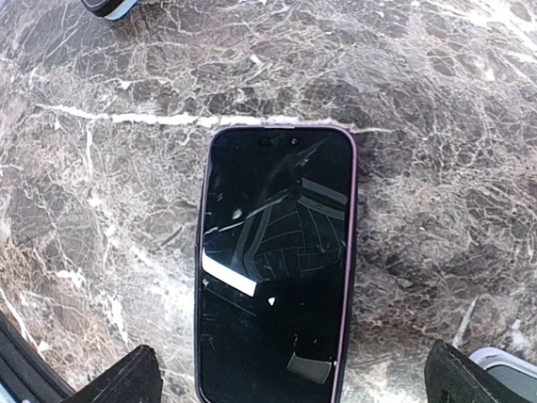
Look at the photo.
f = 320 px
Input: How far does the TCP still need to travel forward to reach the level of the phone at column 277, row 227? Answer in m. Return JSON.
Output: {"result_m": 0.063}
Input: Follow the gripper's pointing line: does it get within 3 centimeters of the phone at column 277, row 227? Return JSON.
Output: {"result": true}
